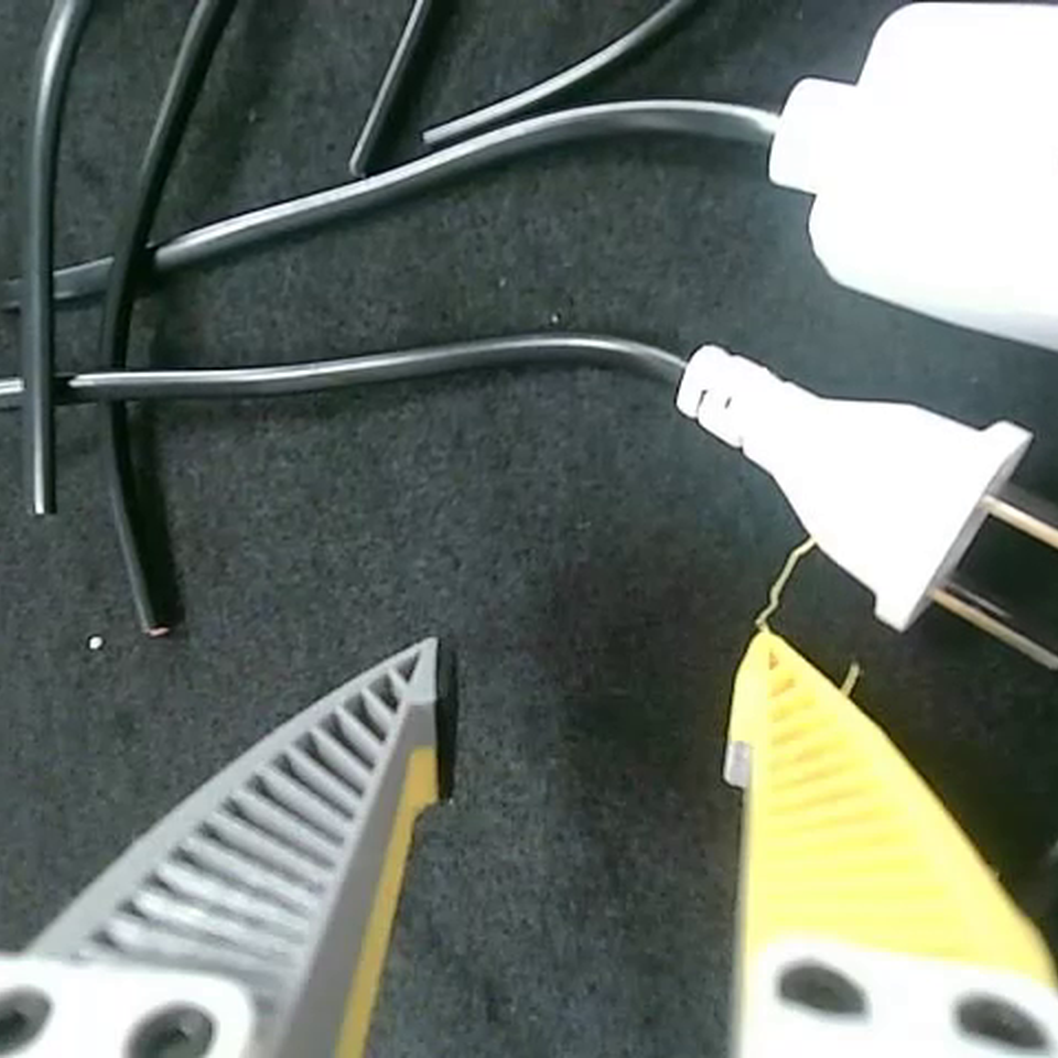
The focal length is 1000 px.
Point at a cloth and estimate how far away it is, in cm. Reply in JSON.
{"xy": [479, 508], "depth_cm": 14.2}
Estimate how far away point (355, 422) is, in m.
0.149
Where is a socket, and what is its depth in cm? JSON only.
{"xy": [1017, 166], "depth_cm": 10.3}
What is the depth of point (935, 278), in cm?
10.7
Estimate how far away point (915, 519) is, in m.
0.109
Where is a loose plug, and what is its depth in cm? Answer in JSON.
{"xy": [871, 468], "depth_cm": 11.1}
